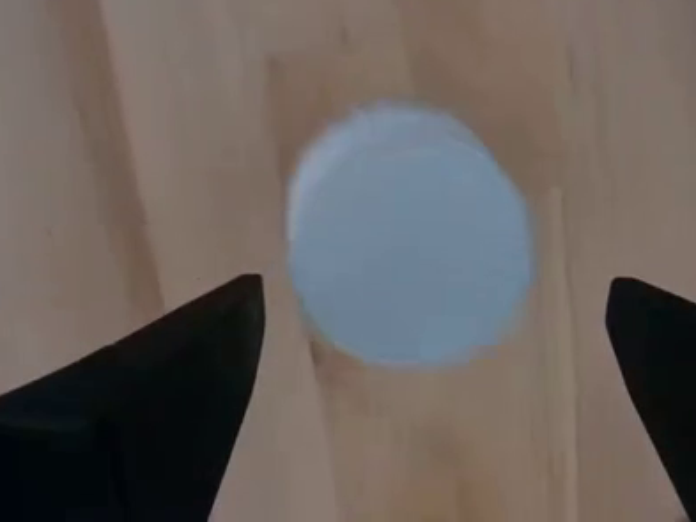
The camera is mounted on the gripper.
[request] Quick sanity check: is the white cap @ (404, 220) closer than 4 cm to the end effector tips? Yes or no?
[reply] yes
